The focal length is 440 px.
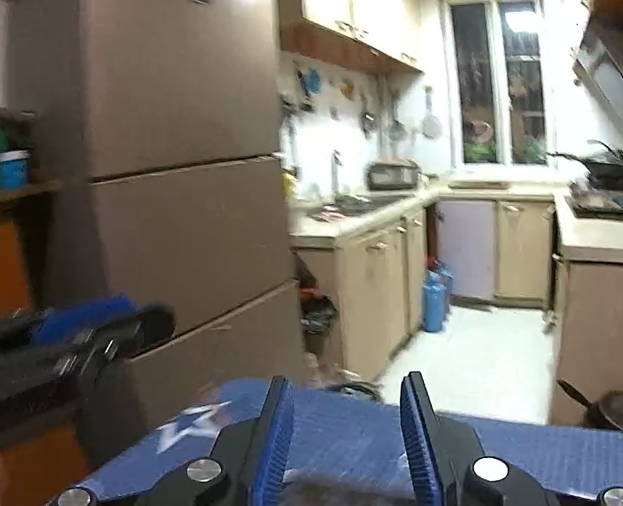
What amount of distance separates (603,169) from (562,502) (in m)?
1.973

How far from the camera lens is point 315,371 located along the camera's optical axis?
65.94 inches

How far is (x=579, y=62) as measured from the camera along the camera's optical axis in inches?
89.77

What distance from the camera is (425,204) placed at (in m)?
2.664

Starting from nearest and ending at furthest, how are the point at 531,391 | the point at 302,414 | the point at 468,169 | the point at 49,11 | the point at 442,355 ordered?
the point at 302,414
the point at 49,11
the point at 531,391
the point at 442,355
the point at 468,169

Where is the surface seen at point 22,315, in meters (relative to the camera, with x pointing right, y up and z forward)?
(-0.152, -0.031, 0.193)

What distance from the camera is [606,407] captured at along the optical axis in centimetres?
110.0

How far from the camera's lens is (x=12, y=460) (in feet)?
2.478

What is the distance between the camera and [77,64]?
0.700 m

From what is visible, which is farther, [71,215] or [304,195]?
[304,195]

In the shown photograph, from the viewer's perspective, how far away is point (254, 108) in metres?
1.055

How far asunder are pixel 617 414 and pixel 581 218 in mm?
830

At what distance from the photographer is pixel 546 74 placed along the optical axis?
2710 mm

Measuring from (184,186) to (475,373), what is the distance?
1719 millimetres

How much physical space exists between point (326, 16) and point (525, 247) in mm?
1825

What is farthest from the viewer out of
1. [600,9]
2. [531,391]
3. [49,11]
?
[531,391]

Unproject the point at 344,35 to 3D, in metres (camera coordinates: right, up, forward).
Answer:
(0.141, 1.038, 1.920)

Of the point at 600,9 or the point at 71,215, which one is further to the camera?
the point at 600,9

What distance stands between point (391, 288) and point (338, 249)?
1.958 feet

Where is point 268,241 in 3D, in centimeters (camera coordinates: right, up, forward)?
(-11.1, 3.0, 113.9)

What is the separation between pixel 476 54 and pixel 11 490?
11.753ft

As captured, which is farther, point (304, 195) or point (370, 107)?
point (370, 107)

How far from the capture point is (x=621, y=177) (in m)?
1.528
